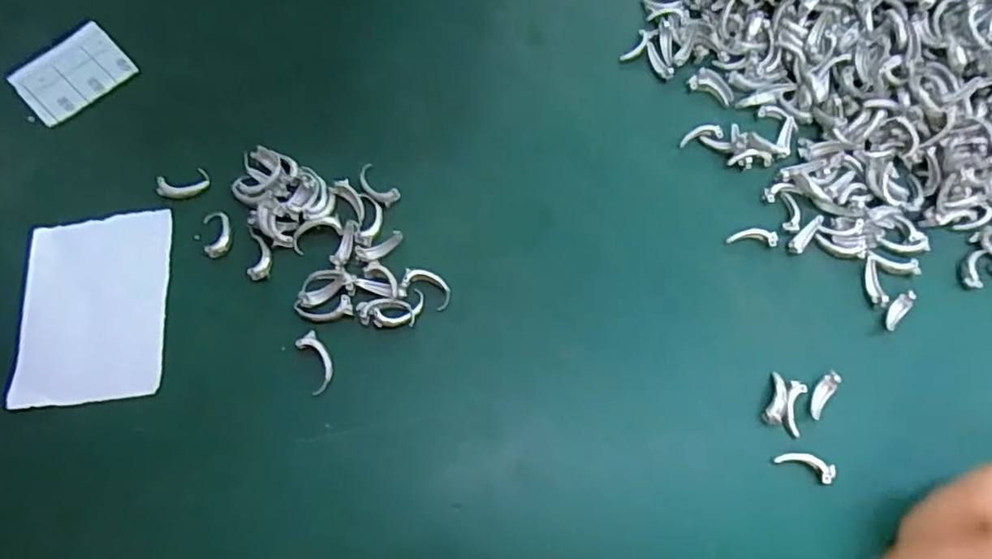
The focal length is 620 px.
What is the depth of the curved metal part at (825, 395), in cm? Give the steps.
Opposite edges: (835, 371), (810, 415)
True size ≈ 1.9 cm
Size in pixels = √((835 − 810)² + (415 − 371)²) = 51 px
Depth = focal length × true size ÷ size in pixels = 620 × 1.9 ÷ 51 = 23.1 cm
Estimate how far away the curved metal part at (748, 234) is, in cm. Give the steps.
Opposite edges: (726, 239), (778, 243)
True size ≈ 2.2 cm
Size in pixels = √((778 − 726)² + (243 − 239)²) = 52 px
Depth = focal length × true size ÷ size in pixels = 620 × 2.2 ÷ 52 = 26.2 cm
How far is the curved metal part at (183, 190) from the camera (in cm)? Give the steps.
Opposite edges: (155, 191), (210, 180)
True size ≈ 2.3 cm
Size in pixels = √((210 − 155)² + (191 − 180)²) = 56 px
Depth = focal length × true size ÷ size in pixels = 620 × 2.3 ÷ 56 = 25.5 cm
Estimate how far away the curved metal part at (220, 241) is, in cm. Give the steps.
Opposite edges: (217, 211), (217, 258)
True size ≈ 1.9 cm
Size in pixels = 258 − 211 = 47 px
Depth = focal length × true size ÷ size in pixels = 620 × 1.9 ÷ 47 = 25.1 cm
